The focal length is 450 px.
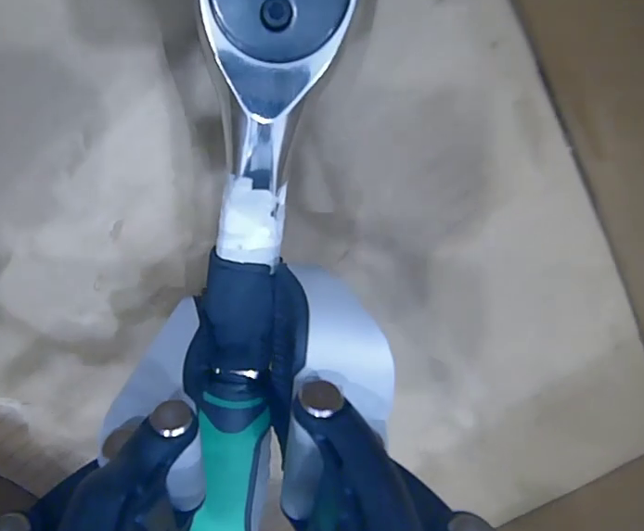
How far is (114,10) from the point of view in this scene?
0.116 meters

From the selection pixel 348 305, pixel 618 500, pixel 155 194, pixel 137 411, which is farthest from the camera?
pixel 618 500

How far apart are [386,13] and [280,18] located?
0.046 metres

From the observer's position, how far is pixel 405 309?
6.40 inches

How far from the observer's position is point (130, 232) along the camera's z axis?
140 mm

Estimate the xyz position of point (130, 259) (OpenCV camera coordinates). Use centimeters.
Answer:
(-6.4, 0.0, 14.3)

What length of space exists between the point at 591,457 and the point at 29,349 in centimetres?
23.3

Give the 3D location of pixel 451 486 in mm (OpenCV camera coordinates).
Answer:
(55, 98, 198)

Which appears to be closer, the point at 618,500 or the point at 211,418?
the point at 211,418

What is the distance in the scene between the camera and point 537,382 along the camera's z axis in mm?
181

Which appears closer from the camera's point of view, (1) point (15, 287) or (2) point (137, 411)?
(2) point (137, 411)

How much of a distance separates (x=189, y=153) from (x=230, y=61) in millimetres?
46

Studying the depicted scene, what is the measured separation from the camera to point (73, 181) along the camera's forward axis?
13.1 cm

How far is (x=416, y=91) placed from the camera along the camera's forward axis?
135 mm

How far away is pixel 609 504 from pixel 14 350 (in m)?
0.243

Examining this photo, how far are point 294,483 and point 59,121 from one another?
0.118 meters

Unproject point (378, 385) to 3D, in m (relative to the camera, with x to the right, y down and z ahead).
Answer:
(0.011, 0.027, 0.095)

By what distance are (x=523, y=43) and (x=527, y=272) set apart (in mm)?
74

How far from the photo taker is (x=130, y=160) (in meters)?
0.132

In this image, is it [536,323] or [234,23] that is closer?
[234,23]

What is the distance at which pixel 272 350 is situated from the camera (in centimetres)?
11.3

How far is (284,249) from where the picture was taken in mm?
148

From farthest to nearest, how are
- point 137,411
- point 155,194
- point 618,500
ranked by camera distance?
1. point 618,500
2. point 155,194
3. point 137,411
